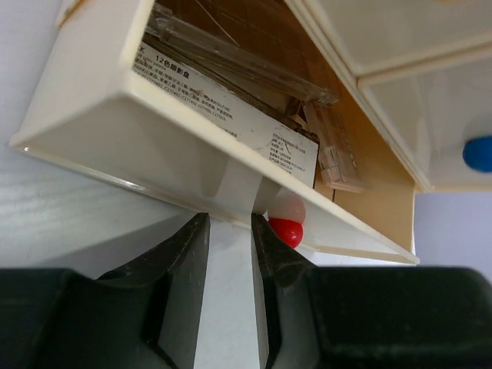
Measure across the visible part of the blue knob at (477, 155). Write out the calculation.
Physical span ~ 1.5 cm
Edge pixels: (477, 138), (477, 170)
Span in the image = 170 - 138 = 32 px
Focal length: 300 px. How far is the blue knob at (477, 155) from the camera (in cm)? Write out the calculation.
Distance from the camera = focal length * physical span / span in the image = 300 * 1.5 / 32 = 14.1 cm
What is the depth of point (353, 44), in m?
0.093
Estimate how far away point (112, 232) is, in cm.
12.3
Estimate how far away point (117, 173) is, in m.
0.109
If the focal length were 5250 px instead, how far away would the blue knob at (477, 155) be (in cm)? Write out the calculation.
Distance from the camera = focal length * physical span / span in the image = 5250 * 1.5 / 32 = 246.1 cm
